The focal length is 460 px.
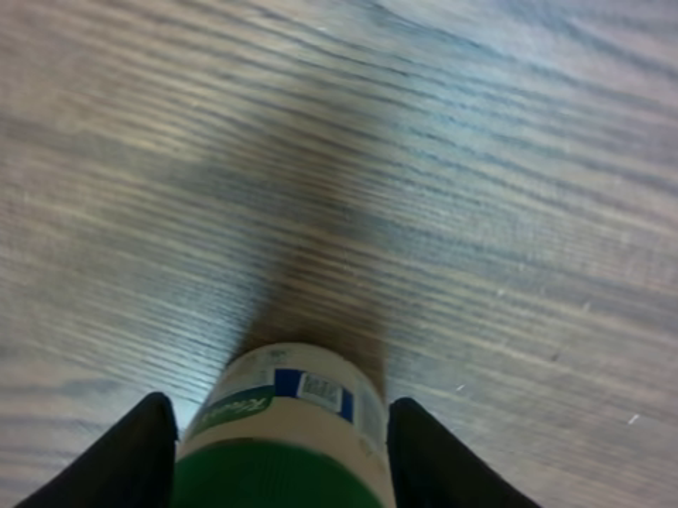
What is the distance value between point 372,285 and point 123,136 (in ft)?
0.335

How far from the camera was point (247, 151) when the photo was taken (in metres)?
0.154

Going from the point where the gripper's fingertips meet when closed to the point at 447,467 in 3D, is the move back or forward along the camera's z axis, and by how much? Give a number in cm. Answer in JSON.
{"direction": "back", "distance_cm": 2.7}

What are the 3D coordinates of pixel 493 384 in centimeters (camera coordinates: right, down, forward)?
(5.5, 4.7, 17.1)

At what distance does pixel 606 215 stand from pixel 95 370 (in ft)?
0.634

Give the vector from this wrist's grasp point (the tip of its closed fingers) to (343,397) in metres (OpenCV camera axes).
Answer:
(0.011, 0.006, 0.037)

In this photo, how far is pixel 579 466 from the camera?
0.580 feet

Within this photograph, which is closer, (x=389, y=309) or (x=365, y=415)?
(x=365, y=415)

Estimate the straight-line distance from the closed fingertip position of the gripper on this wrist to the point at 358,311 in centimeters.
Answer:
7.4

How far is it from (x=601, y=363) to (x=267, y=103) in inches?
5.73

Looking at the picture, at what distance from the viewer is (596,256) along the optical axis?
160mm

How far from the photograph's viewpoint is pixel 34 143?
0.508 ft

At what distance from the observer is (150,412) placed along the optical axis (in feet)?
0.261

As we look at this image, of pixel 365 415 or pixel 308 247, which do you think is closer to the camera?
pixel 365 415

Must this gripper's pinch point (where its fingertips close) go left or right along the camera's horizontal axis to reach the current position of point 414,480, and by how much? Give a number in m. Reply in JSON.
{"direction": "right", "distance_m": 0.023}

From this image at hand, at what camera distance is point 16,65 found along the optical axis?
149 mm

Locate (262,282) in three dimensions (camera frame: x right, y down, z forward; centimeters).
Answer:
(-2.8, 1.0, 16.4)

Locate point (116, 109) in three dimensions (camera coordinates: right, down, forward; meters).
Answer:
(-0.077, -0.050, 0.152)

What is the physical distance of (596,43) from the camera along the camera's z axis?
0.480 feet

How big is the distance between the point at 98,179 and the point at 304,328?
9.2 cm

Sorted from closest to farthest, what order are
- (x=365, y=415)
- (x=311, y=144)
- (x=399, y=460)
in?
(x=399, y=460) < (x=365, y=415) < (x=311, y=144)

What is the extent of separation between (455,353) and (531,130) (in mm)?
79

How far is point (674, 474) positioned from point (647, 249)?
85mm

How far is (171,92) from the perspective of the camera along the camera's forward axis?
0.151m

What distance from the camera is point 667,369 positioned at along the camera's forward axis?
168 mm

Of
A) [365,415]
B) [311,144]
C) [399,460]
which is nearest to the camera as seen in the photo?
[399,460]
